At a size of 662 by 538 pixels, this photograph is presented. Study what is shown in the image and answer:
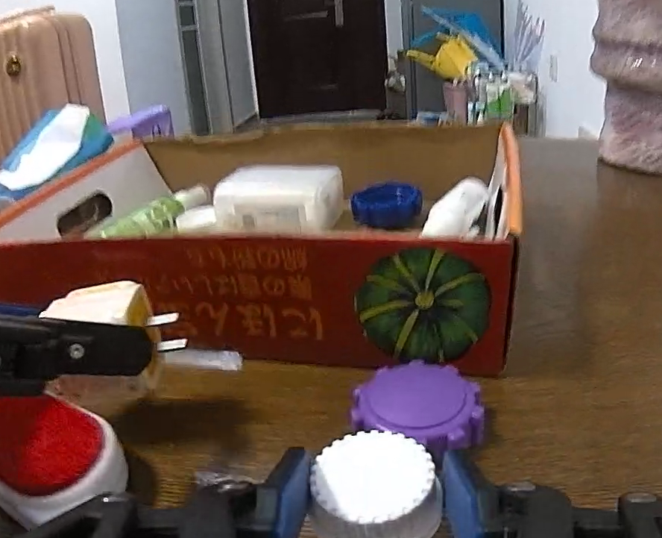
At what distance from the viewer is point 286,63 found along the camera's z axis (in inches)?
184.43

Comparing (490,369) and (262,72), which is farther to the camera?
(262,72)

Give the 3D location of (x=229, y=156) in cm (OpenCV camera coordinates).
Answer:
(-8.8, -9.9, 47.3)

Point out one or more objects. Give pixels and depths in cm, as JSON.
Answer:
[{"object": "ribbed white cap", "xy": [373, 489], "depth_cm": 12.1}]

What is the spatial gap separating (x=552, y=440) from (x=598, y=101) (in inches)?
52.96

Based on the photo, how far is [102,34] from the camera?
2.573 metres

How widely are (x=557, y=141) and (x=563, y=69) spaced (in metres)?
1.175

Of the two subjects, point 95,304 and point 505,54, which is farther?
point 505,54

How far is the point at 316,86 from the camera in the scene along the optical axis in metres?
4.750

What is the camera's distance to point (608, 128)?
54.0 centimetres

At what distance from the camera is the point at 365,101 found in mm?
4756

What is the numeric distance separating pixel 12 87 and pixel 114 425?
0.548 m

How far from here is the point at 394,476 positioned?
12.4 centimetres

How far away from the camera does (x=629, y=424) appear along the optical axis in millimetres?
204

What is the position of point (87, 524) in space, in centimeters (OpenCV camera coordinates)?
(-4.2, 4.1, 7.9)

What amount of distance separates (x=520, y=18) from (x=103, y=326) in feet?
8.342

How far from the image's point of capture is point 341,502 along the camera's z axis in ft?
0.392

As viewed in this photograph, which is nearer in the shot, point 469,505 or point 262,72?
point 469,505
